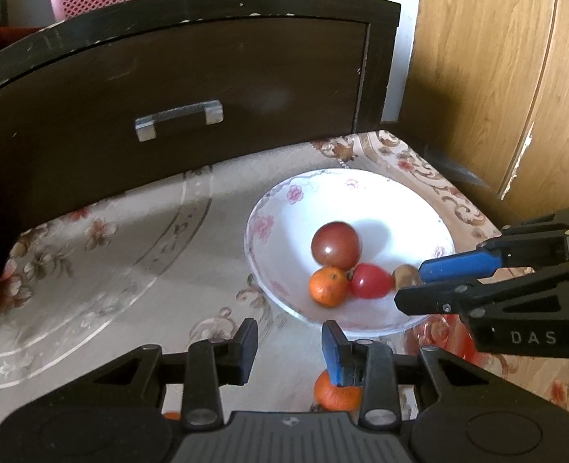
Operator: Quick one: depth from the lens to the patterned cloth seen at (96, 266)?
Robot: Approx. 26.2 cm.
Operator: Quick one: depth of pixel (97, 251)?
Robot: Approx. 27.5 cm.
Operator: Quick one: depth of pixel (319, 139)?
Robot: Approx. 39.1 cm.
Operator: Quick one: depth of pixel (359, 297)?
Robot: Approx. 23.1 cm.
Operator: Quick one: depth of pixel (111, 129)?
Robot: Approx. 26.8 cm.
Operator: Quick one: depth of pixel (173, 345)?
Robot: Approx. 21.5 cm.
